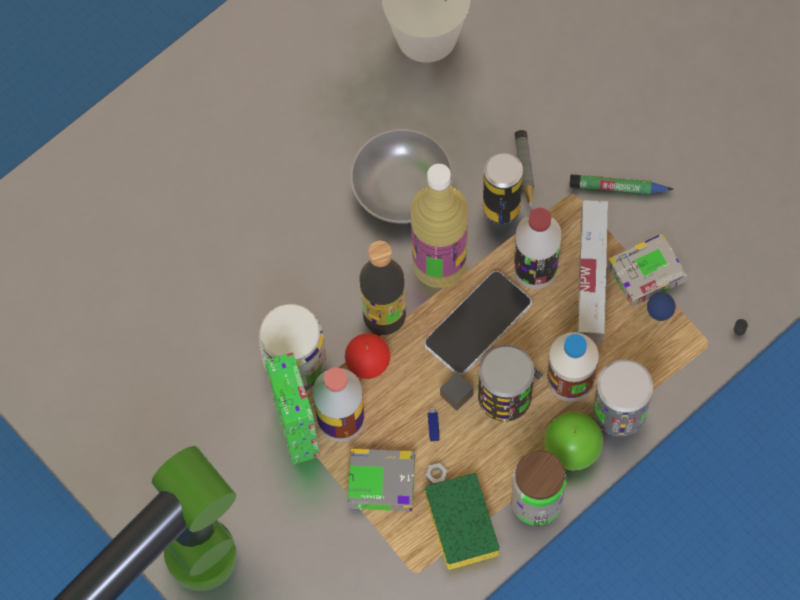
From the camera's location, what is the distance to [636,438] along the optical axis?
127.26 inches

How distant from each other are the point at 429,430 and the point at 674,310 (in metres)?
0.38

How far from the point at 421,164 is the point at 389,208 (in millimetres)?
81

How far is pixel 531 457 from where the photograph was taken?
309.0 centimetres

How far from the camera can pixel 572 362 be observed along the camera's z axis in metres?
3.15

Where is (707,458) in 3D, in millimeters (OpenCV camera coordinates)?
(514, 265, 3966)

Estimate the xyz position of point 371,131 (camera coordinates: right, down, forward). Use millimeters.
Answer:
(-41, -242, 3408)

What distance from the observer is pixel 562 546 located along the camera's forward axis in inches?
154.17

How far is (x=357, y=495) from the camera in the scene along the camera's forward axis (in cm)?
318.1

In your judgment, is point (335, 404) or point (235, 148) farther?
point (235, 148)

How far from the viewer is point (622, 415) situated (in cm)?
314.7

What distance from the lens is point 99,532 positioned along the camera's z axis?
3940mm

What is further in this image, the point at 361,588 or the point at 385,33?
the point at 385,33

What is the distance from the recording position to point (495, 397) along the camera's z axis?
3.16 metres

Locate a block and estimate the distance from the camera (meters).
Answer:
(456, 391), 3.227 meters

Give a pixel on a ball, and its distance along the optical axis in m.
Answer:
(661, 306), 3.260 m

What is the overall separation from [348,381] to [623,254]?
455mm

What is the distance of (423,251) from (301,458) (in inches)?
12.81

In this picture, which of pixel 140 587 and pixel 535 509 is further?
pixel 140 587
